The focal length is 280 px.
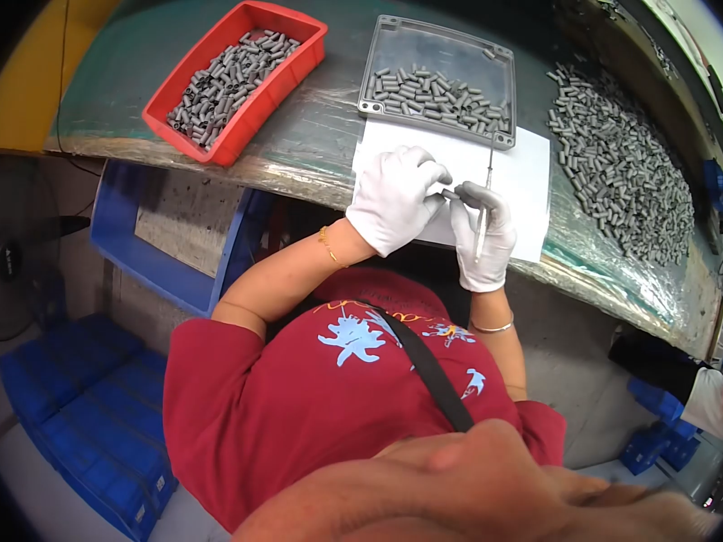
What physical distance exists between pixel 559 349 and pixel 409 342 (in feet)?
5.408

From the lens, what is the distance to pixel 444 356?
0.771 feet

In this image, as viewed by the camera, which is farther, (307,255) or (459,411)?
(307,255)

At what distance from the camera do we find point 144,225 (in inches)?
29.38

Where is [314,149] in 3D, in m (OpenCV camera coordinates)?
(-0.066, -0.165, 0.348)

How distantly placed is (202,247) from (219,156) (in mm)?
524

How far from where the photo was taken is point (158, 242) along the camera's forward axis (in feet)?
2.434

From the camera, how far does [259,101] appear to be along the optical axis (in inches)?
11.27

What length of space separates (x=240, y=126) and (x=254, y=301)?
0.219 m

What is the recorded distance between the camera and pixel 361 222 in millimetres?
275

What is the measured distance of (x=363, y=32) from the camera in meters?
0.317

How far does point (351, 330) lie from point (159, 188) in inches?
35.09

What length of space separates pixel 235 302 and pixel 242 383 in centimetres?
15.2

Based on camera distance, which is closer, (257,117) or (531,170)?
(257,117)

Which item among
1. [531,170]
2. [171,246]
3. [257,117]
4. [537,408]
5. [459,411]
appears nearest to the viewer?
[459,411]

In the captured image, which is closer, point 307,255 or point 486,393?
point 486,393

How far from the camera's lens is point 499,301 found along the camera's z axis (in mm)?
308

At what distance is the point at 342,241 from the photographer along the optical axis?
285 millimetres

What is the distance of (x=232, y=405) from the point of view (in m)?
0.168

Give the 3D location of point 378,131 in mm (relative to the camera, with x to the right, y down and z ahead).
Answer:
(22, -191, 345)

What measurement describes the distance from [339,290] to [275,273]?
0.333ft

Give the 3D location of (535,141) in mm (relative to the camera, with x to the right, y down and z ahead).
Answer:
(275, -212, 346)

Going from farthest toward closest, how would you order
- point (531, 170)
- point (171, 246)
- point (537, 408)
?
point (171, 246) → point (531, 170) → point (537, 408)
